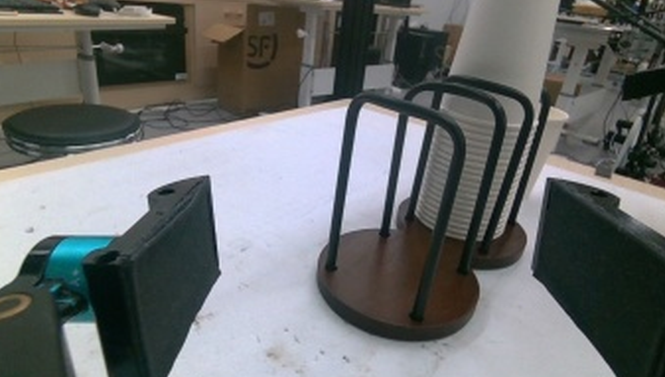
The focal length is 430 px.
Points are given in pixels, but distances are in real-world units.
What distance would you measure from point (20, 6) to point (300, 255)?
1511 millimetres

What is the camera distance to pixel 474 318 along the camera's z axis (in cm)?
26.7

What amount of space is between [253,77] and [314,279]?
8.364 ft

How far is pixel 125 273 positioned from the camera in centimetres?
6.7

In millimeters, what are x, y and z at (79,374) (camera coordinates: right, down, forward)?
(-121, 89, 203)

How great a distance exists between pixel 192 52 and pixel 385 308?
2.90m

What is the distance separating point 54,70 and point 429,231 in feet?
6.81

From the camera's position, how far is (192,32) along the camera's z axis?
2775 mm

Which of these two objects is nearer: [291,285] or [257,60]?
[291,285]

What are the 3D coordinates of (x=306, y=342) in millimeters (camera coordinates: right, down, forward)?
(-14, 85, 236)

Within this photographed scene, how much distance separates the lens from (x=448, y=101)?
311 mm

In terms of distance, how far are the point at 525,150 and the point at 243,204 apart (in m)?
0.23

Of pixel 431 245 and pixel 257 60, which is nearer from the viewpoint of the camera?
pixel 431 245

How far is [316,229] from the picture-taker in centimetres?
34.8

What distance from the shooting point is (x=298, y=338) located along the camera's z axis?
0.24 metres

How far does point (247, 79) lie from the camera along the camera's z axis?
265.8 centimetres

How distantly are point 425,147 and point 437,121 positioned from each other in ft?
0.42

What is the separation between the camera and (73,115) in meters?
1.19

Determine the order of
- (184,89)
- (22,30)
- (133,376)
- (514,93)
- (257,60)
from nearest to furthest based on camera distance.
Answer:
1. (133,376)
2. (514,93)
3. (22,30)
4. (257,60)
5. (184,89)

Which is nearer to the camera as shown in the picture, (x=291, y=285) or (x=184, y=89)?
(x=291, y=285)

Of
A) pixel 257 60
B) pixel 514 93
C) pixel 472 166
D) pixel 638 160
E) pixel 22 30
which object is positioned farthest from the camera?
pixel 257 60

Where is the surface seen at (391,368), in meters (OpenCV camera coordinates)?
(0.032, 0.096, 0.226)

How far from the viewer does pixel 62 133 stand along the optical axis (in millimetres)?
1066
